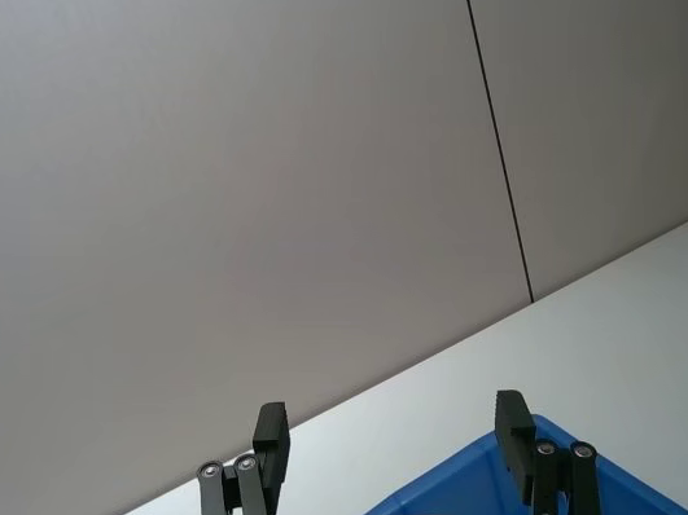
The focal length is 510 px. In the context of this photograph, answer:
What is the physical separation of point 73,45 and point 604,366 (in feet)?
1.947

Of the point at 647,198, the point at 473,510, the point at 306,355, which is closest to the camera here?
the point at 473,510

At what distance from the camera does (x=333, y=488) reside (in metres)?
0.486

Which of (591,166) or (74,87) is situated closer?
(74,87)

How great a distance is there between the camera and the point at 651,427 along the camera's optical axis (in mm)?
428

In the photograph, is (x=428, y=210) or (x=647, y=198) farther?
(x=647, y=198)

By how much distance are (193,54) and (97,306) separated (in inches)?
10.24

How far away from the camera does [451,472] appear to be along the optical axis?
0.367m

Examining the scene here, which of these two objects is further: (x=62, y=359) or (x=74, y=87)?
(x=62, y=359)

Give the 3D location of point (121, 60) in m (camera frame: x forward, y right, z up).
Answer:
(0.468, -0.204, 0.182)

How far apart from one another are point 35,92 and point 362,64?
1.022 ft

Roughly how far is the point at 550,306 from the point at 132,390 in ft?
1.652

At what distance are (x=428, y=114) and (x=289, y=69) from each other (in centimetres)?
16.8

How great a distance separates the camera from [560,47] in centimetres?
62.0

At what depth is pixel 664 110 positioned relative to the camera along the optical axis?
697 mm

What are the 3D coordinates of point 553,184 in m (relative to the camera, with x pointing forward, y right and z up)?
(0.663, 0.278, 0.097)

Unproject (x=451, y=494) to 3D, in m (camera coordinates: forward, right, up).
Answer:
(0.369, 0.078, -0.171)

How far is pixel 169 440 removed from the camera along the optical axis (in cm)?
55.7

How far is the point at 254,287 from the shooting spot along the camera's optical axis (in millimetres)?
555

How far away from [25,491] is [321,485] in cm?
29.3

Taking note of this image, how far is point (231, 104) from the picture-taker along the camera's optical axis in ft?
1.667

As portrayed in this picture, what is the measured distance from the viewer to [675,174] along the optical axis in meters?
0.732

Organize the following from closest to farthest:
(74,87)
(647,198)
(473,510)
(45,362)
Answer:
(473,510) → (74,87) → (45,362) → (647,198)
